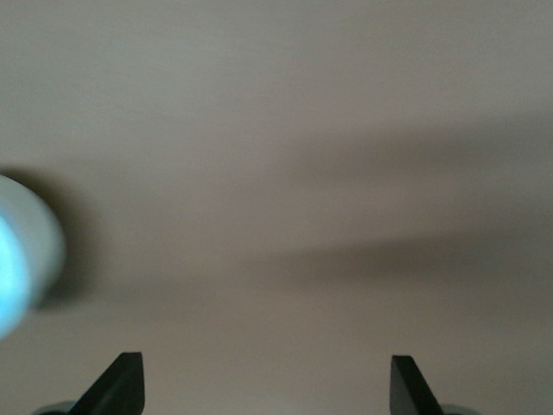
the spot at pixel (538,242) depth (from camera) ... 29.6 cm
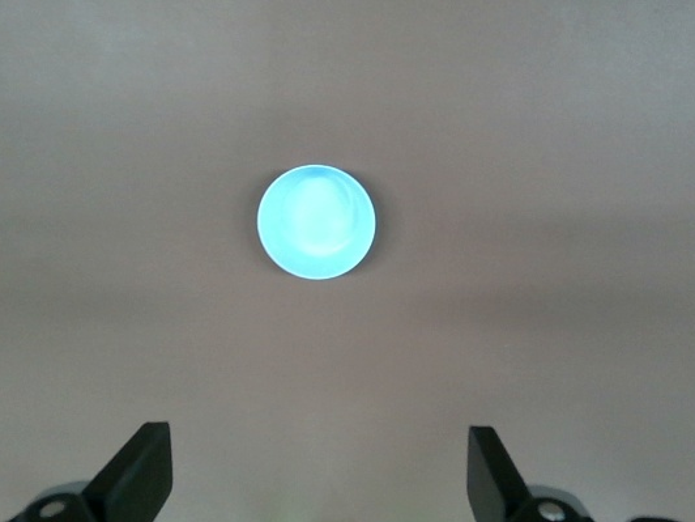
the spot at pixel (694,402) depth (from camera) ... 62.4 cm
